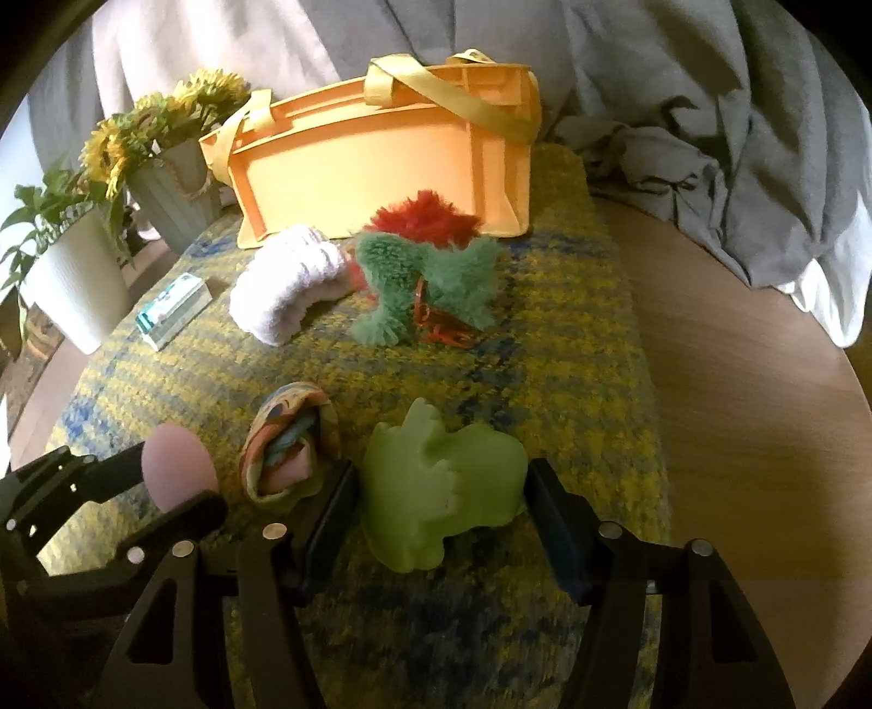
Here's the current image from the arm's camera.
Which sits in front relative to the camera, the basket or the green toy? The green toy.
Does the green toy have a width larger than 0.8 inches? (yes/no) Yes.
